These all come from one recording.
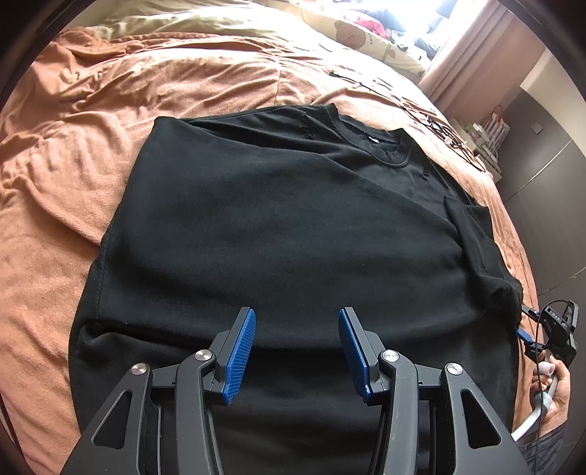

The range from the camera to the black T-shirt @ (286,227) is 18cm.
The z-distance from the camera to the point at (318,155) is 24cm.
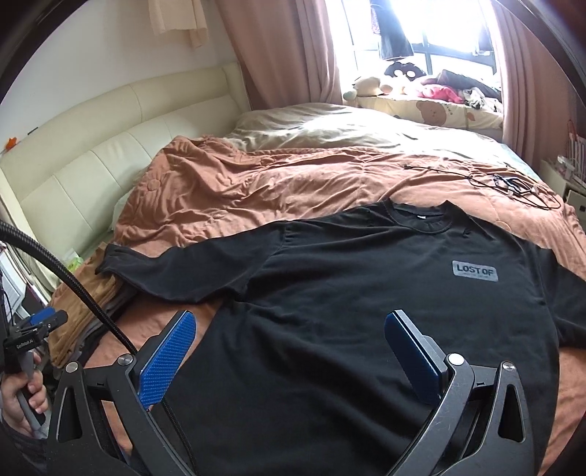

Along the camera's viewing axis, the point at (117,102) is 65cm out.
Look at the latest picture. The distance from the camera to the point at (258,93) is 130cm.
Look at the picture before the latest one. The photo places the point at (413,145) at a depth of 33cm.
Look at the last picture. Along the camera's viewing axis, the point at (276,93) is 124cm out.
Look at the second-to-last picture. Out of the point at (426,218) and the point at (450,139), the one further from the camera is the point at (450,139).
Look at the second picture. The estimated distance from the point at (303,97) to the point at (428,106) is 82cm.
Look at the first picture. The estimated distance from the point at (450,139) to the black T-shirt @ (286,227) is 64cm.
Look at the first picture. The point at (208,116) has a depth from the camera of 24cm.
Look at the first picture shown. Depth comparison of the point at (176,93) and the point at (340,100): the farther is the point at (340,100).
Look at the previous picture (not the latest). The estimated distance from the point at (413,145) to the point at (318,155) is 22cm.
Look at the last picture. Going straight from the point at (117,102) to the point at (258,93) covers 94cm.
